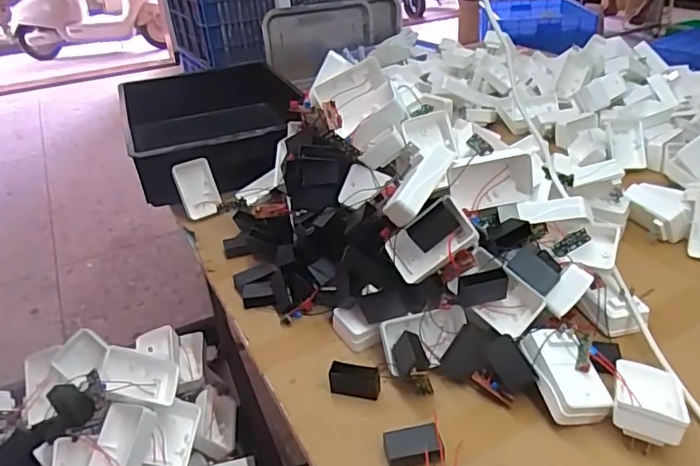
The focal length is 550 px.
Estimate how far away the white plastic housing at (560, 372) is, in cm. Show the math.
Endpoints: (541, 329), (588, 424)
True size: about 10.0 cm
Size in pixels = sqrt((588 - 541)^2 + (424 - 329)^2) = 106 px
Depth = focal length * true size / size in pixels = 550 * 10.0 / 106 = 51.9 cm
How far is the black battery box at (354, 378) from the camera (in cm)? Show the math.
Endpoints: (328, 376), (380, 384)
True size: about 5.3 cm
Size in pixels = sqrt((380 - 328)^2 + (384 - 376)^2) = 53 px
Depth = focal length * true size / size in pixels = 550 * 5.3 / 53 = 55.0 cm
